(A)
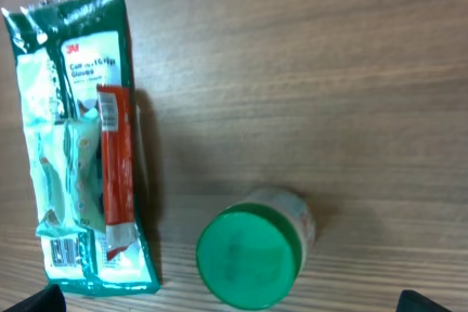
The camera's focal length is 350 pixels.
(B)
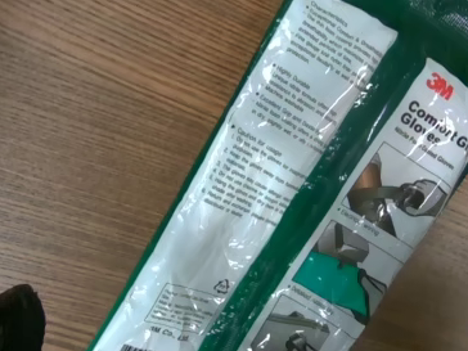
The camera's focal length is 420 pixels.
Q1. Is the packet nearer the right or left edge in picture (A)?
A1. Left.

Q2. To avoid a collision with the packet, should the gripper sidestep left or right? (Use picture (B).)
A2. Left.

